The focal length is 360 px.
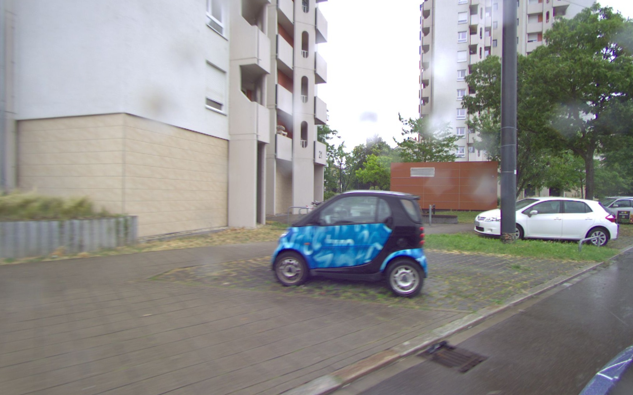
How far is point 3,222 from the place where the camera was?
7.04m

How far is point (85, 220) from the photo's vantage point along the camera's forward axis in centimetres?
788

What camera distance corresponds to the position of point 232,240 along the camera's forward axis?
1002cm

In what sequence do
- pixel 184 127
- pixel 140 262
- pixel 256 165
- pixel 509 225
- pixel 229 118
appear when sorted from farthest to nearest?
pixel 256 165 > pixel 229 118 > pixel 184 127 > pixel 509 225 > pixel 140 262

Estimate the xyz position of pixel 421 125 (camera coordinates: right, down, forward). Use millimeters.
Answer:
(8968, -5901, 30180)

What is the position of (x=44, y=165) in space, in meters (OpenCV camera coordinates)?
(-7.38, -0.83, 9.80)

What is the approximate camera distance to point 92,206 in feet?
27.1

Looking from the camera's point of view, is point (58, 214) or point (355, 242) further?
point (58, 214)

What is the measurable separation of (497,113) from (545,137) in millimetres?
2924

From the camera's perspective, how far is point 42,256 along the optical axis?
7.26 m

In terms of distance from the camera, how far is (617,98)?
1366 centimetres

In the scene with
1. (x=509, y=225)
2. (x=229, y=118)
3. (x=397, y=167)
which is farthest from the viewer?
(x=397, y=167)

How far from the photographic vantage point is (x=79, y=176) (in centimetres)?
944

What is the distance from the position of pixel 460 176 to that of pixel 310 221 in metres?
22.5

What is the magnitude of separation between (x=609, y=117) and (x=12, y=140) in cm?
2149

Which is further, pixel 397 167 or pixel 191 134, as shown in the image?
pixel 397 167

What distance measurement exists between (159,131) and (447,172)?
21022 millimetres

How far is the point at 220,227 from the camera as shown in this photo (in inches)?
495

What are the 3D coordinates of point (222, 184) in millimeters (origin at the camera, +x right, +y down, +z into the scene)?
(-3368, -444, 12889)

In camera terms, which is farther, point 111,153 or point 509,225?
point 509,225

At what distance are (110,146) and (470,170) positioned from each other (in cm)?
2281

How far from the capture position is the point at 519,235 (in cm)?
1154

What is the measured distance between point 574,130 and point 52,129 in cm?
2248
